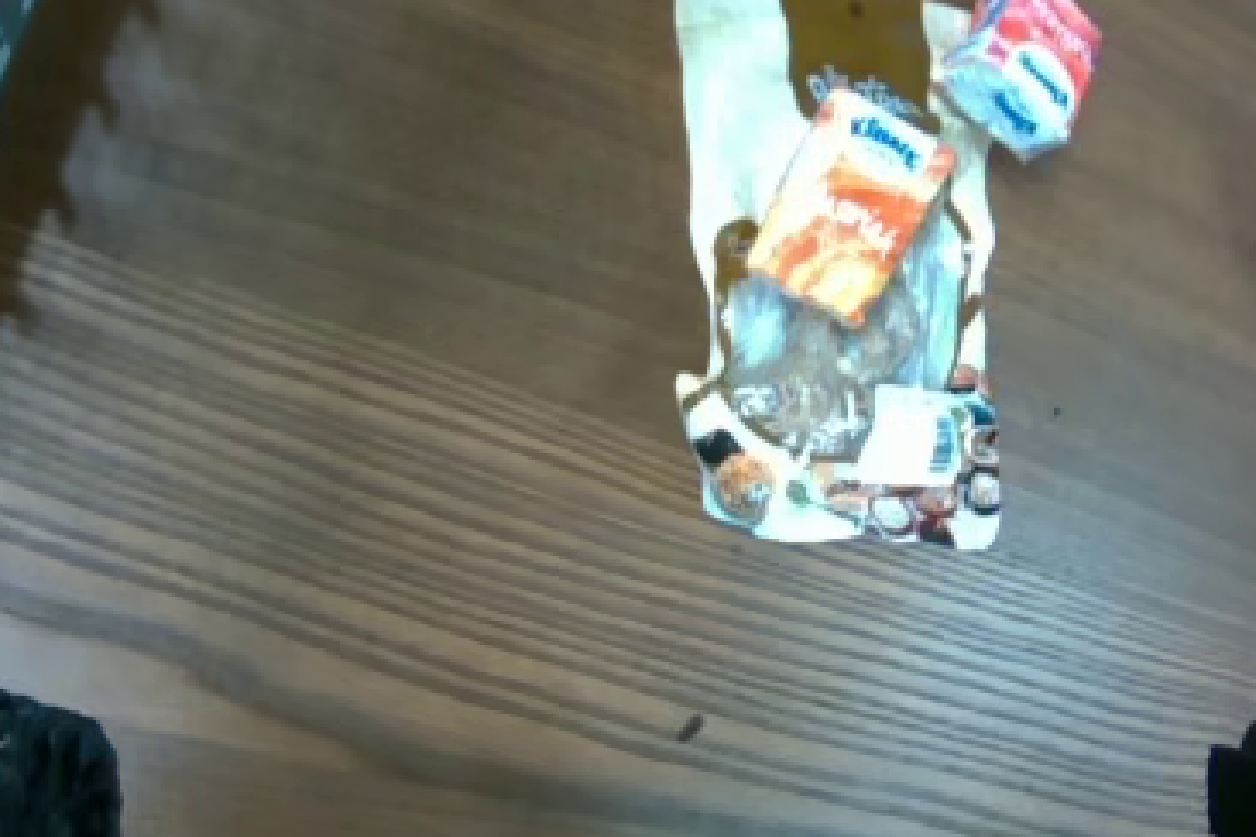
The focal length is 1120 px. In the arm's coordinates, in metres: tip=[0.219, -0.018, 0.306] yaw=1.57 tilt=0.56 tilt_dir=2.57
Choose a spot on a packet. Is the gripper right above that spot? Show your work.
Packet: pixel (842, 416)
Where the gripper would land: (380, 485)
Offset right in the picture ≈ 0.172 m
Offset up in the picture ≈ 0.027 m
Picture right, in the arm's axes = (cos(yaw), sin(yaw)) = (cos(1.57), sin(1.57)) = (0.001, 1.000)
Picture up, in the arm's axes = (-sin(yaw), cos(yaw)) = (-1.000, 0.001)
Move = offset right × picture right + offset up × picture up = 0.172 × (0.001, 1.000) + 0.027 × (-1.000, 0.001) = (-0.027, 0.172) m
Goal = tip + move = (0.219, -0.018) + (-0.027, 0.172) = (0.192, 0.154) m
Length of the move = √((-0.027)² + 0.172²) = 0.174 m
Lined up (within 0.02 m)? 0.174 ≥ 0.02, so no
